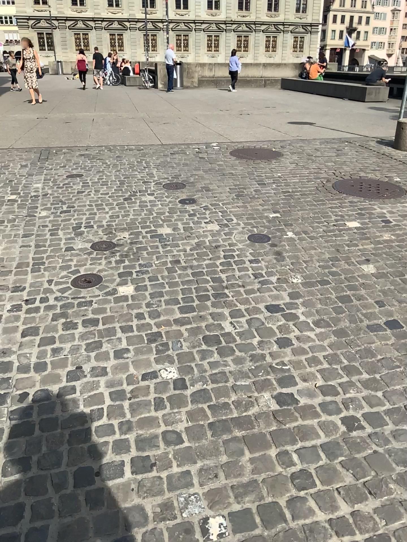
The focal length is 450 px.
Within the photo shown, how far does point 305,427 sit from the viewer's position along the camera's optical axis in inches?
74.4

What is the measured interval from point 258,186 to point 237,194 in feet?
1.19

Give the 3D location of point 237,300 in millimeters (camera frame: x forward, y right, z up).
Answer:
(2760, 213, -218)

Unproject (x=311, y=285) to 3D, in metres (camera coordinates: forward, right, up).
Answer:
(2.92, 0.71, -0.13)

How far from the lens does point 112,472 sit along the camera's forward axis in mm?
1697

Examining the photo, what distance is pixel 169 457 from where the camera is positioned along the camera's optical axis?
176 centimetres

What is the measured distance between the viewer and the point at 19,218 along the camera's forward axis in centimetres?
386

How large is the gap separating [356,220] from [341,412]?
7.66 ft

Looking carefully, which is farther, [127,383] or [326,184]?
[326,184]

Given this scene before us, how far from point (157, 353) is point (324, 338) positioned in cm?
90

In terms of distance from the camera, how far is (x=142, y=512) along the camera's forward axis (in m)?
1.56

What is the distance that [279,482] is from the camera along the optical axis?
1.66 metres

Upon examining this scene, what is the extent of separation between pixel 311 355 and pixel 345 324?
37 centimetres

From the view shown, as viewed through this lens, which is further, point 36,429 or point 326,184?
point 326,184

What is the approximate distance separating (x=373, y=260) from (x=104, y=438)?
2.26m

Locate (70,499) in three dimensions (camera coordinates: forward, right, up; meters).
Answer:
(1.60, -0.47, -0.83)

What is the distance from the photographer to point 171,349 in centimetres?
235

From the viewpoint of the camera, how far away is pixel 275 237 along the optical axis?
3596mm

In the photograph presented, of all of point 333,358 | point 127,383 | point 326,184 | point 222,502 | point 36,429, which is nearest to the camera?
point 222,502

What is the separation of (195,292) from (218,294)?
0.15 m

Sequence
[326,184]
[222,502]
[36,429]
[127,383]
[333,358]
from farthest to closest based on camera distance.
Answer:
[326,184] → [333,358] → [127,383] → [36,429] → [222,502]

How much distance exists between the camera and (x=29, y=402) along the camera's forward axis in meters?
2.01

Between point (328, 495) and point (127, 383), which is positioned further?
point (127, 383)
